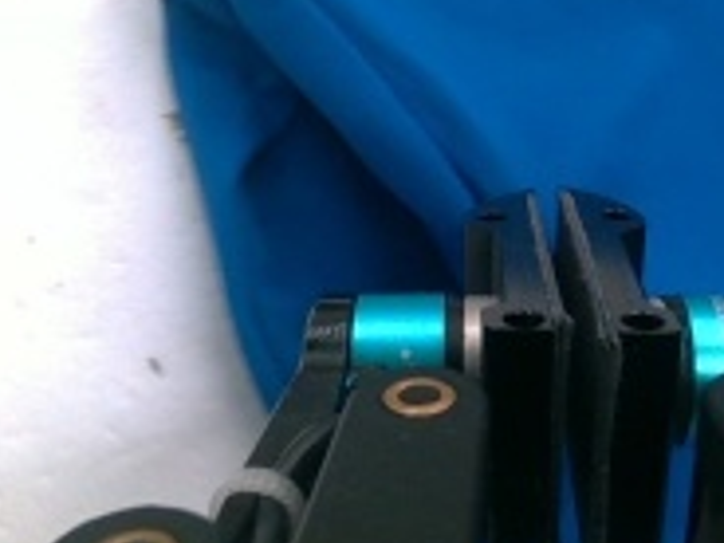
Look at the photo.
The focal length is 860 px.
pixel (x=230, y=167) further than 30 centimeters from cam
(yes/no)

no

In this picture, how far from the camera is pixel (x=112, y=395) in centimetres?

approximately 12.7 centimeters

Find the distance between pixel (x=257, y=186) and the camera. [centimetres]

approximately 12.9 centimeters

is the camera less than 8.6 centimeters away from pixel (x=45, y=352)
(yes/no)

no

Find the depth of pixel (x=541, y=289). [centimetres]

approximately 8.8 centimeters

